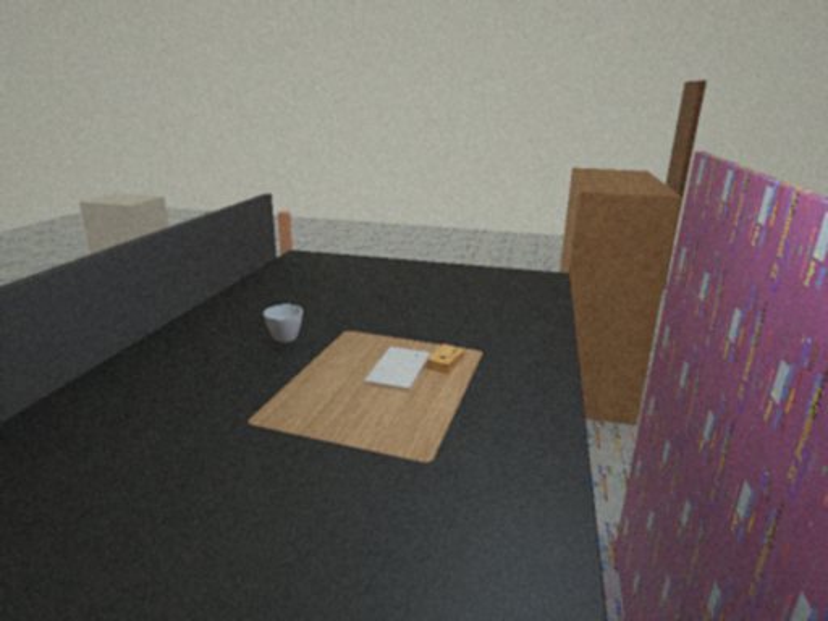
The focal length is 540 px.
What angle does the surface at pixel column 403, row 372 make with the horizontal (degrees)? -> 0°.
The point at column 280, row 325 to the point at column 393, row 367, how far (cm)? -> 21.8 cm.
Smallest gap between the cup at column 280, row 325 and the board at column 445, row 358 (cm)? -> 24.1 cm.
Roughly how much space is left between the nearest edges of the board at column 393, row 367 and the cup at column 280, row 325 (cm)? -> 16.6 cm.
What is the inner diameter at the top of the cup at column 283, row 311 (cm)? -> 6.3 cm.
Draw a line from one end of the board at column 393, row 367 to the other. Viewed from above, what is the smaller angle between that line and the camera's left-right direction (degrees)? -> 74°.
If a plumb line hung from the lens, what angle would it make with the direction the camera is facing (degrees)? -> 68°.
